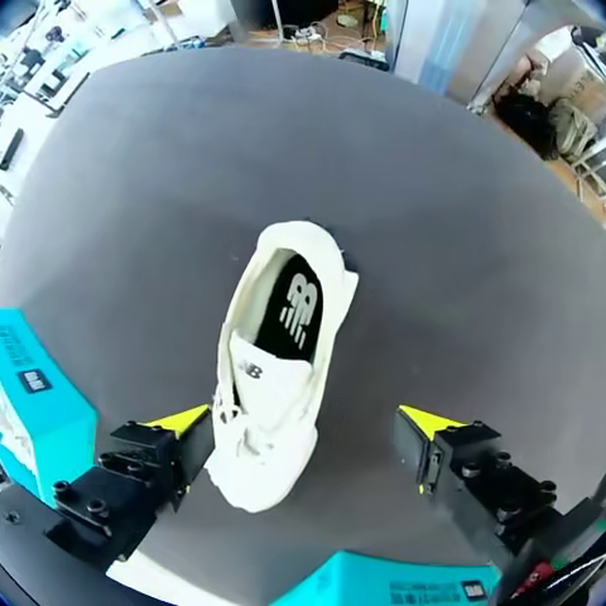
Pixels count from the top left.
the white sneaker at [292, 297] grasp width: 7.7 cm
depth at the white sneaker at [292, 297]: 22.8 cm
